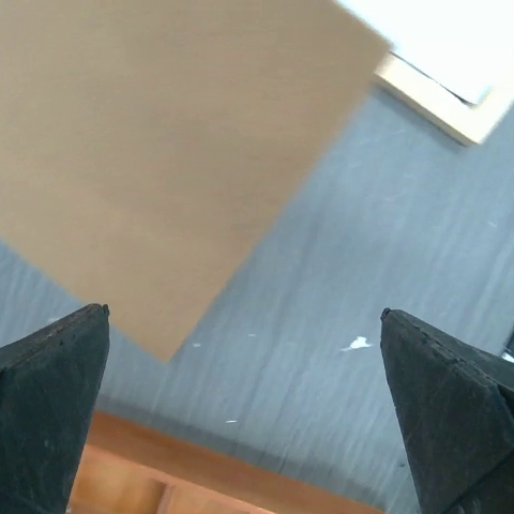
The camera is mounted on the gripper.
Does the white sheet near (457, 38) sit on the left-hand side of the gripper in this picture? Answer in JSON.
Answer: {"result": false}
How far is the wood strip near (180, 463) beyond where the jaws currently end, along the gripper axis (millimetres)? Answer in JSON.
Answer: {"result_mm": 25}
Work out how far left or right the wood strip near (180, 463) is from the claw. Use millimetres. Answer in JSON. Use signs: + is right.
Answer: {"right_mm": -52}
Teleop check — nudging the hand 100 millimeters forward, would it still be short of the white sheet? Answer in JSON.
Answer: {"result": true}
